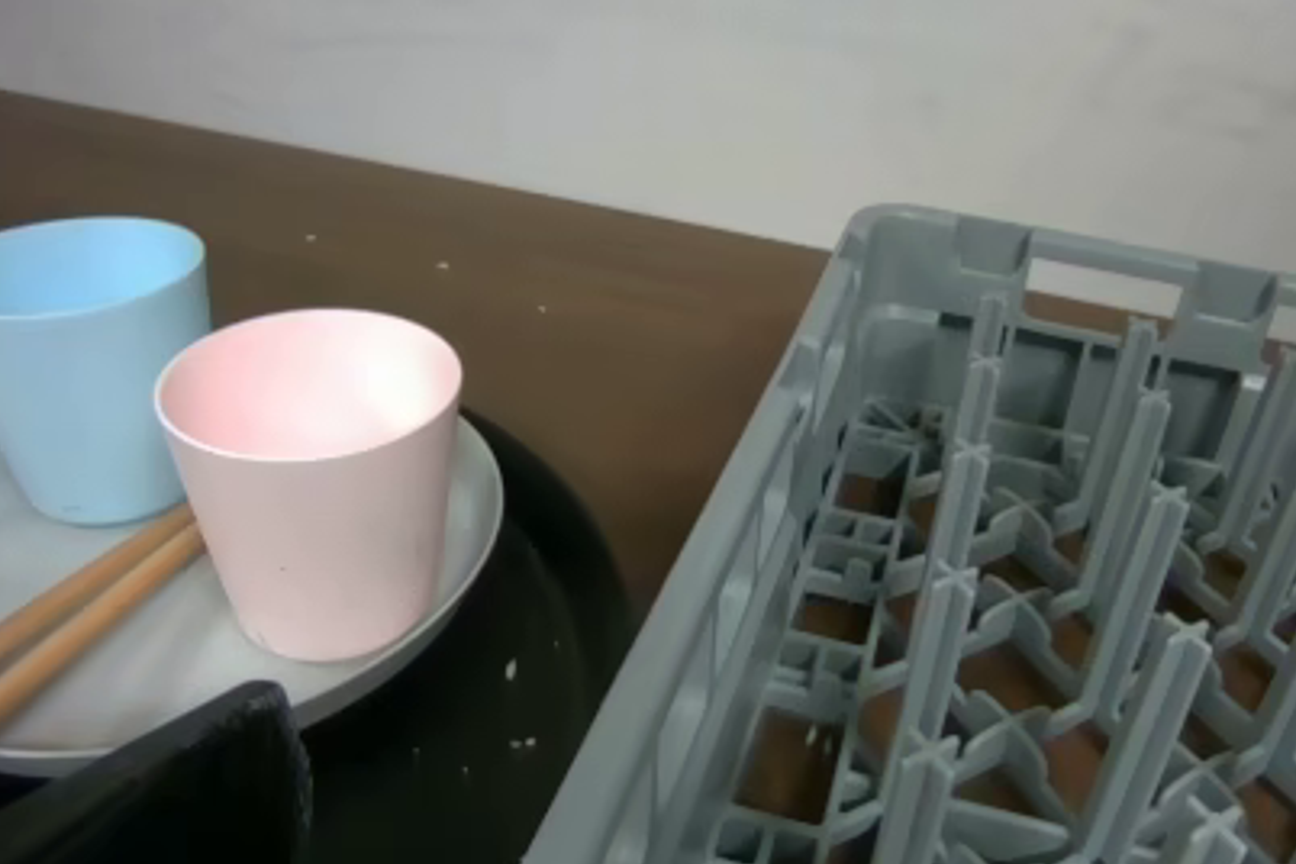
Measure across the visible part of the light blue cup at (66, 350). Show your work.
Actual size ≈ 10.0 cm
Edge pixels: (53, 225), (84, 523)
Apparent size = √((84 - 53)² + (523 - 225)²) = 300 px
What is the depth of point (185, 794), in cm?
7.7
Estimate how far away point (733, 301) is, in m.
0.567
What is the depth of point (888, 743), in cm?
29.2
